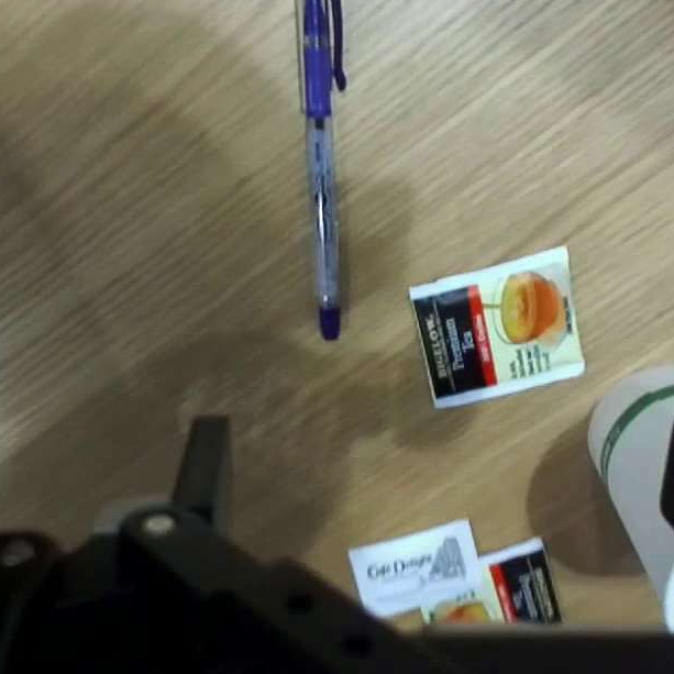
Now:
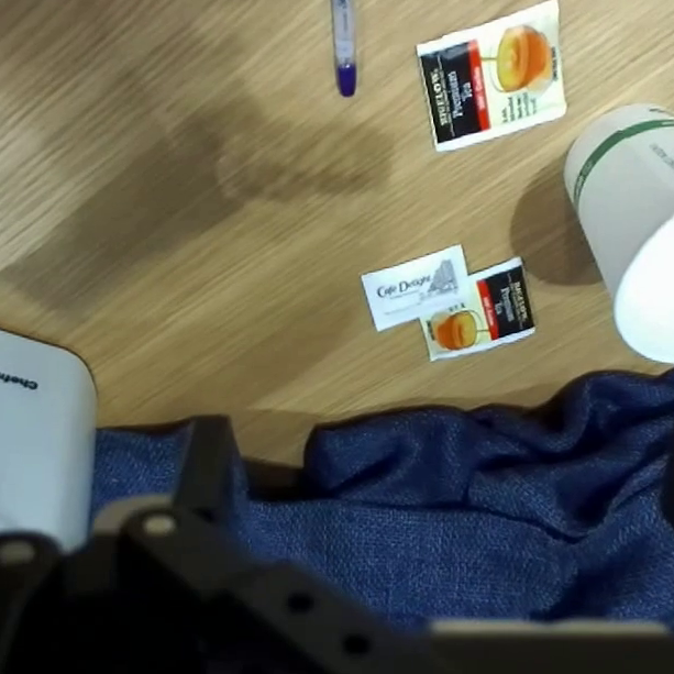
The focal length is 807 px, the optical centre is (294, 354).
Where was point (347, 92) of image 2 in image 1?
[331, 336]
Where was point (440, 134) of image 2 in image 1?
[438, 388]
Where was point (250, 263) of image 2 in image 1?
hidden
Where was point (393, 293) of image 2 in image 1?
[386, 574]
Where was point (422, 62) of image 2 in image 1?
[416, 306]
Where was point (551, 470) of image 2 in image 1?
out of view
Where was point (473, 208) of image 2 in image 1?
[480, 476]
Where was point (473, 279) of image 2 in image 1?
[484, 563]
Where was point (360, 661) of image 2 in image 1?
on the gripper
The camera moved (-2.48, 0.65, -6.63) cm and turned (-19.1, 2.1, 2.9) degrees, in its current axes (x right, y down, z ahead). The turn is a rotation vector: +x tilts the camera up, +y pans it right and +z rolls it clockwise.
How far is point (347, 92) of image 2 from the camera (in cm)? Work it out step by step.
Match in image 1: (331, 336)
Lens distortion: small
With the camera's turn undone = (331, 336) rotated by (19.1, -2.1, -2.9) degrees = (294, 53)
Parallax in x = 294 - 347 = -53 px
Pixels from centre = 294 - 294 = 0 px
Depth = (focal length * move right - pixels from centre * move ahead) / parallax = (807 * (-2.48) - 0 * (-6.63)) / (-53) = (-2001.36 - 0) / (-53) = -2001.36 / (-53) = 37.8 cm
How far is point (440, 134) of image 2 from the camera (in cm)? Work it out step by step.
Match in image 1: (438, 388)
Lens distortion: small
With the camera's turn undone = (438, 388) rotated by (19.1, -2.1, -2.9) degrees = (408, 106)
Parallax in x = 408 - 440 = -32 px
Pixels from centre = 408 - 294 = 114 px
Depth = (focal length * move right - pixels from centre * move ahead) / parallax = (807 * (-2.48) - 114 * (-6.63)) / (-32) = (-2001.36 - (-755.82)) / (-32) = -1245.54 / (-32) = 38.9 cm
